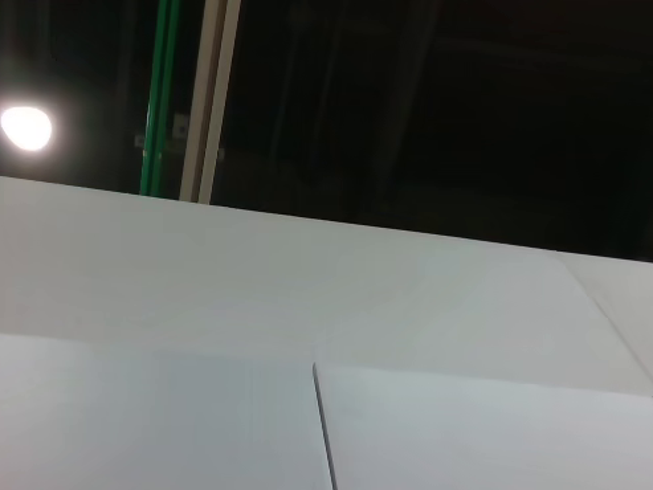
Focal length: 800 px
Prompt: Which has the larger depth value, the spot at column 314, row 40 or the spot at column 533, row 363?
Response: The spot at column 314, row 40

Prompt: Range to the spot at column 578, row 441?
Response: 81 cm

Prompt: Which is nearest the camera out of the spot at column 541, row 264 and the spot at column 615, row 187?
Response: The spot at column 541, row 264

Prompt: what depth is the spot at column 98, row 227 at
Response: 101 cm

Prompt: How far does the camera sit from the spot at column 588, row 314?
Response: 108 cm

